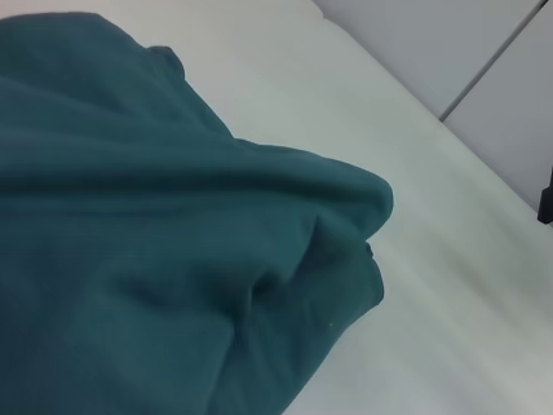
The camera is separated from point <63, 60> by 0.361 m.
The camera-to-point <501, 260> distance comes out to 0.657 m.
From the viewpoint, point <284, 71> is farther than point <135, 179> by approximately 0.388 m.
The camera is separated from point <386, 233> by 0.547 m.
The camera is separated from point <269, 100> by 0.605 m.
